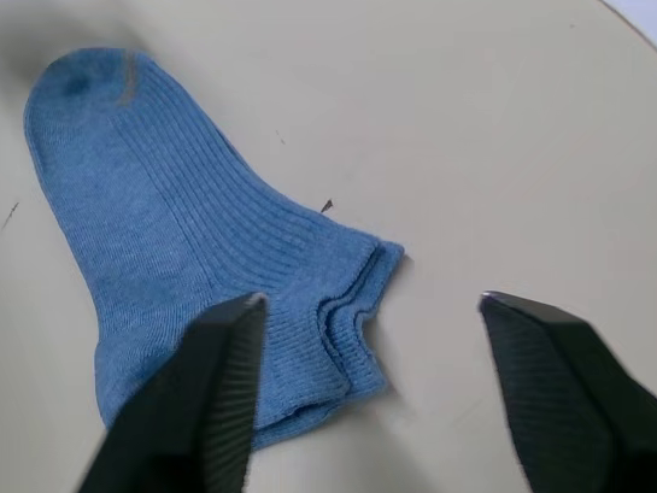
For this image, is the camera closer to point (x=204, y=118) or not, when compared with point (x=312, y=464)?
a. Yes
b. No
b.
For this photo, is point (x=30, y=295) or point (x=301, y=277) closer to the camera?
a. point (x=30, y=295)
b. point (x=301, y=277)
b.
How far is point (x=324, y=205) located from point (x=204, y=118)?
a. 0.014m
b. 0.044m
c. 0.078m
d. 0.024m
c.
